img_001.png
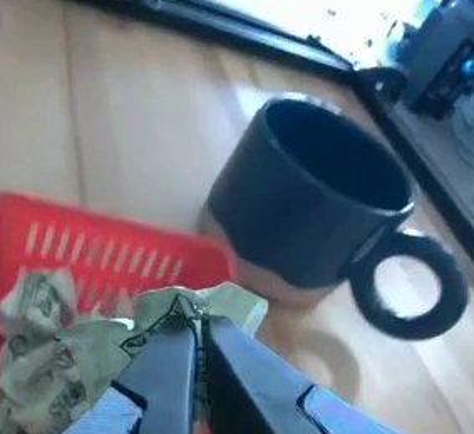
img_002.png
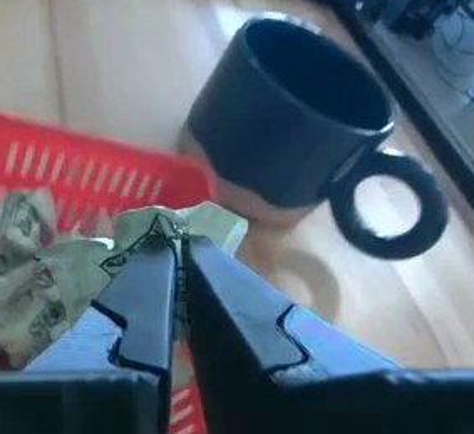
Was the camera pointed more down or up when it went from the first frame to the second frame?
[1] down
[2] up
1

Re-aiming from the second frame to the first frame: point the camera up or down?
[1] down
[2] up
2

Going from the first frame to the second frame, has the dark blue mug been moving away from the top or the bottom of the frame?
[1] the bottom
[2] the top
1

